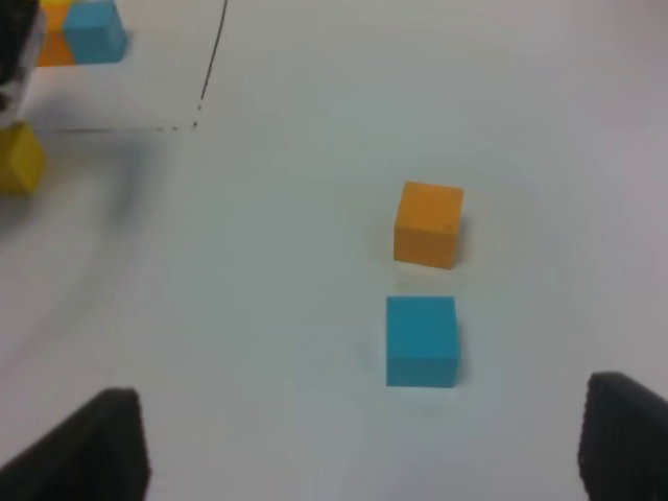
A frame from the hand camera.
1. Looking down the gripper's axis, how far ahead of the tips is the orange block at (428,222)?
28.7 centimetres
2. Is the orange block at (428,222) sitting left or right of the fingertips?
Right
